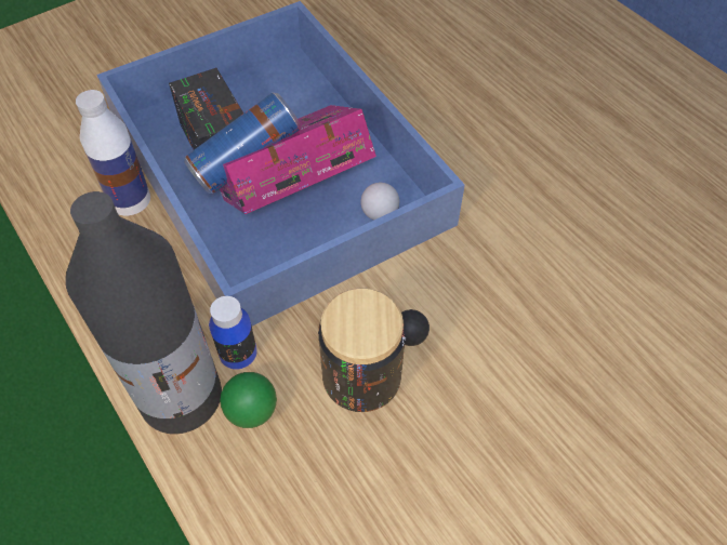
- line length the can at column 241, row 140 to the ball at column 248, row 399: 29.7 centimetres
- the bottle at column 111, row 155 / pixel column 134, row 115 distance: 20.3 centimetres
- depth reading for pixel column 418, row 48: 109.3 centimetres
